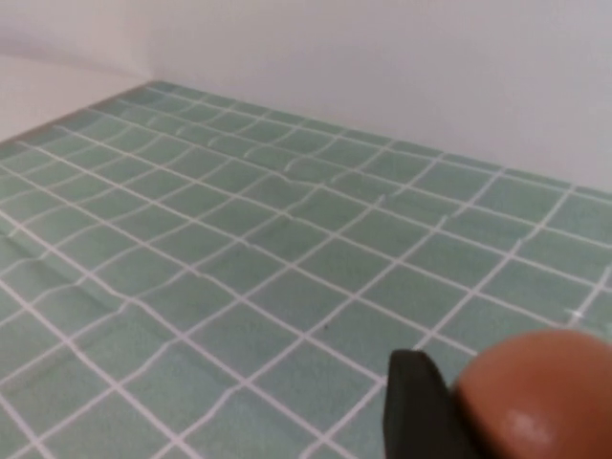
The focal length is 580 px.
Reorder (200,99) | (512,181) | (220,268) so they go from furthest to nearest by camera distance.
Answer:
(200,99) > (512,181) > (220,268)

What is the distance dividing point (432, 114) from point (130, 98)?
0.337m

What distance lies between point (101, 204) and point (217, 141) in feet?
0.385

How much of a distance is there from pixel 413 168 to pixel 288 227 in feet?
0.352

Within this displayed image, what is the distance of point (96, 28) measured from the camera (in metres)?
0.673

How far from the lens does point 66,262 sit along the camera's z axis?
0.358 metres

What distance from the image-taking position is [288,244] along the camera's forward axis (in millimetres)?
349

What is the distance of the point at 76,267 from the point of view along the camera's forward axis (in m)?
0.352

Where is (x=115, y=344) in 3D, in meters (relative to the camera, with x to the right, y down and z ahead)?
(-0.094, 0.051, 0.290)

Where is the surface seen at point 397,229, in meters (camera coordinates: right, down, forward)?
(0.056, -0.008, 0.349)

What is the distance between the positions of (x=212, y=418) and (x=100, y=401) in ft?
0.178

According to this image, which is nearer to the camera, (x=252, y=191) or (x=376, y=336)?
(x=376, y=336)

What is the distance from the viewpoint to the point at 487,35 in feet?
1.189

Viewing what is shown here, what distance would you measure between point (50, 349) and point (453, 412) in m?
0.253

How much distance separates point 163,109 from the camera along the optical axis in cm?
56.9

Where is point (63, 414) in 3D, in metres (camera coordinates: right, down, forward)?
(-0.105, 0.075, 0.256)

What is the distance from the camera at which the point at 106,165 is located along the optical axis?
0.473 metres

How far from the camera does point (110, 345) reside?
290 millimetres

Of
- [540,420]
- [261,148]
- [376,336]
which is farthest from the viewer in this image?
[261,148]

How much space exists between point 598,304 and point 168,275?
0.738 ft

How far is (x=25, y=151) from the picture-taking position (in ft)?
1.685

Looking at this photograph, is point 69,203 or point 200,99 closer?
point 69,203

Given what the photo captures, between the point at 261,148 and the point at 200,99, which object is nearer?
the point at 261,148
